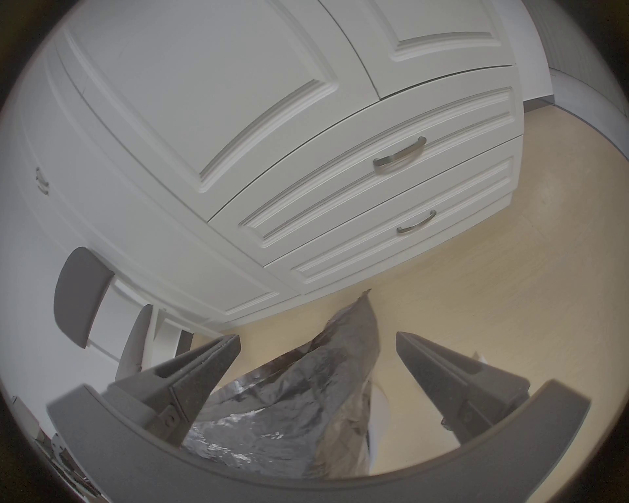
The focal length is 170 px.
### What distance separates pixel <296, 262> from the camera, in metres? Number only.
0.444

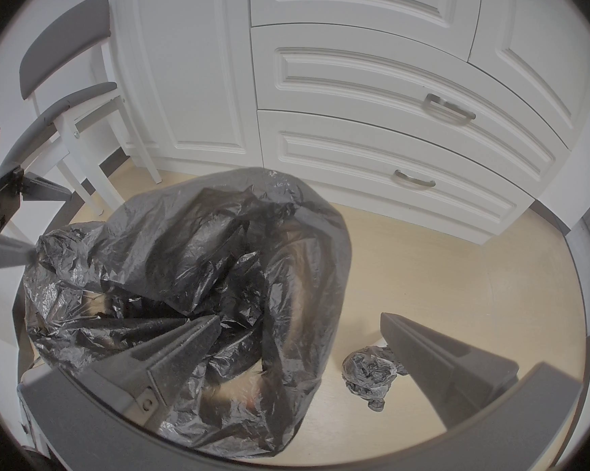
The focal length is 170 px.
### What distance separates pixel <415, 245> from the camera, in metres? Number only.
0.452

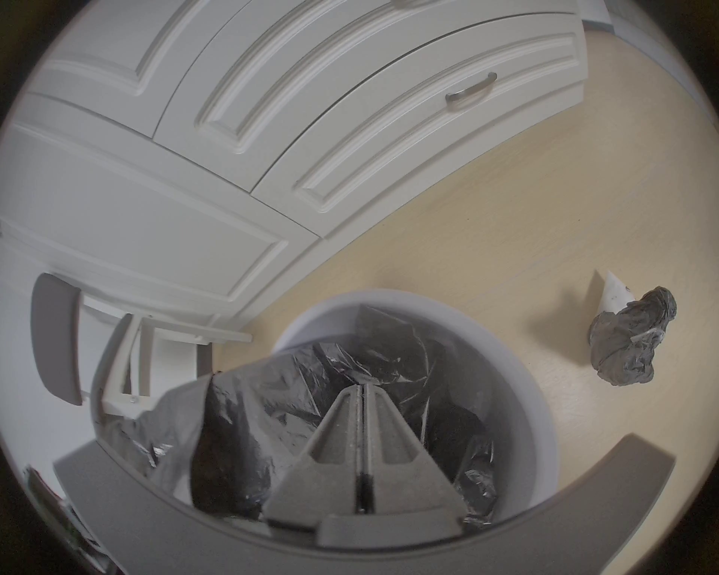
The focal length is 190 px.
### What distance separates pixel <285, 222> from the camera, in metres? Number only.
0.361

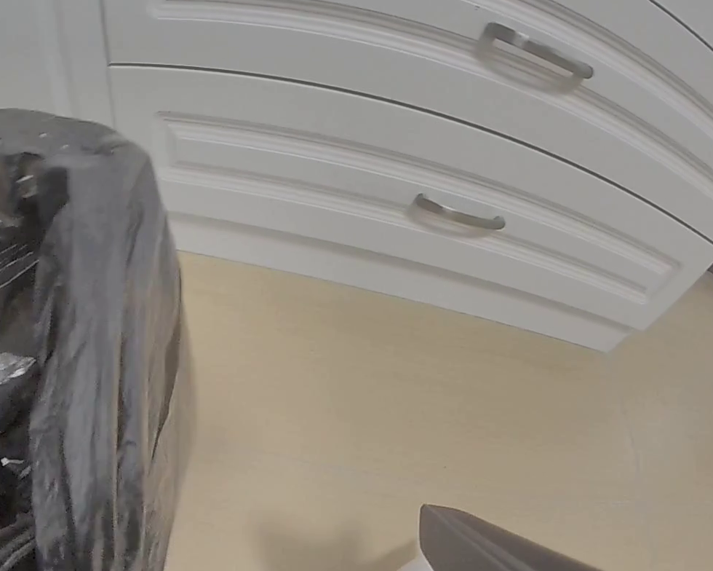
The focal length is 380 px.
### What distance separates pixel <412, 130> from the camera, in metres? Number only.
0.377

